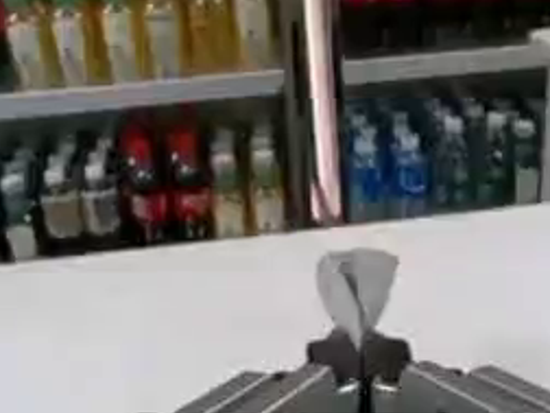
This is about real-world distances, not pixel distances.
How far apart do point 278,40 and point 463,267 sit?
0.830 meters

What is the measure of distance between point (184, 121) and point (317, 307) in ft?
3.297

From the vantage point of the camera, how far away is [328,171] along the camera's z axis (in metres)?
1.165

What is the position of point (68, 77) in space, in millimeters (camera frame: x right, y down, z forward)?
(-334, -210, 1211)

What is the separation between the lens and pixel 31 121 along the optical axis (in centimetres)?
143.4

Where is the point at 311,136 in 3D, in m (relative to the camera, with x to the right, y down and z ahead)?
(0.059, -0.111, 1.148)

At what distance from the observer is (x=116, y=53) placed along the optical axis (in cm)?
119.8

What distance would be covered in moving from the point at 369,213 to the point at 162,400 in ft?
3.209

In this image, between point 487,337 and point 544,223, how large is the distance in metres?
0.146

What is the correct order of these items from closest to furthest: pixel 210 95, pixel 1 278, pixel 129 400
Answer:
pixel 129 400
pixel 1 278
pixel 210 95

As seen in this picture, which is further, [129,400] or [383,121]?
[383,121]

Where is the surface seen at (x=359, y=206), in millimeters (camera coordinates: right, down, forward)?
(154, 0, 1298)

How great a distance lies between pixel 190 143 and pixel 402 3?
17.19 inches

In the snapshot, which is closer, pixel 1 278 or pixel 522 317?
pixel 522 317

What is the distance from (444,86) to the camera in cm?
143.2

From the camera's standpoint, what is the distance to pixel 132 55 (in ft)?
3.942

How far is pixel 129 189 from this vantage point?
1.280 metres

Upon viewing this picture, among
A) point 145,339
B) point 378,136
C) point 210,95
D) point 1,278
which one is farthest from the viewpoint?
point 378,136

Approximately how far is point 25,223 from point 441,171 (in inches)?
29.18

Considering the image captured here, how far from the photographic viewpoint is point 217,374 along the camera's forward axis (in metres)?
0.374

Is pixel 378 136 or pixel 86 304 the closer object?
pixel 86 304

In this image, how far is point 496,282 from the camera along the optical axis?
0.427m

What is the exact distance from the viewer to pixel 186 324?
41.8 centimetres
